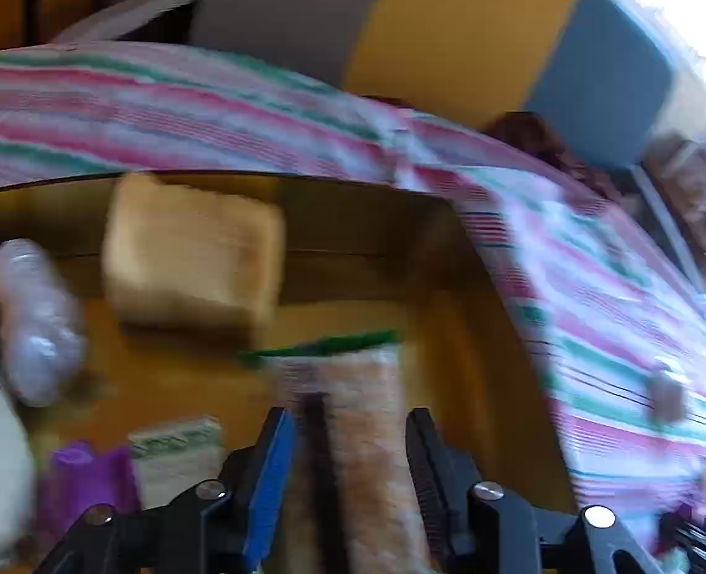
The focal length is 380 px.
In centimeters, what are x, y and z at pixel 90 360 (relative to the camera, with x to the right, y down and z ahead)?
(-11.8, 3.1, 13.9)

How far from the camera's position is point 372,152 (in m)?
0.288

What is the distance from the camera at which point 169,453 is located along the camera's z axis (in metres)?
0.101

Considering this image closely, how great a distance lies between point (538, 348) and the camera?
8.60 inches

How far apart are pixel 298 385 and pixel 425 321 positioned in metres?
0.098

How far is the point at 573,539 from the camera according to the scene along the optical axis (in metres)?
0.058

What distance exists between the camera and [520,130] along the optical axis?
1.723 feet

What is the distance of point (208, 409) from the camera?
5.80 inches

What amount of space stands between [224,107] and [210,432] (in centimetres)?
26.2

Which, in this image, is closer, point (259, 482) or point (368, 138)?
point (259, 482)

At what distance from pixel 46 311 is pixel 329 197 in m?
0.136

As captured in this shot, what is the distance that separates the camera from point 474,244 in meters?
0.183

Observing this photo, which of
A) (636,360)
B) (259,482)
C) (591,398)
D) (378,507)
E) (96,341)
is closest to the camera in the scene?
(259,482)

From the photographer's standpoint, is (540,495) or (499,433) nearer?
(540,495)

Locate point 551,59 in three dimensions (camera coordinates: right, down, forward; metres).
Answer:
(0.431, -0.507, 0.644)

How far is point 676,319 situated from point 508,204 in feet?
1.083

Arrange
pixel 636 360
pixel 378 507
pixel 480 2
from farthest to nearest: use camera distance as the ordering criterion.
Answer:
pixel 480 2 → pixel 636 360 → pixel 378 507

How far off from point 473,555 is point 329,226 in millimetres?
163

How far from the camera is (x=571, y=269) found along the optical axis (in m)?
0.309

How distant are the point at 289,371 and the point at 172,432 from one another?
48 millimetres

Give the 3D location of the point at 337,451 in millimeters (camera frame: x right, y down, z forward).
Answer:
(-5, 56, 122)

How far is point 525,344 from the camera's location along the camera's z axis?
152mm

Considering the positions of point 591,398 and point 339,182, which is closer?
point 339,182
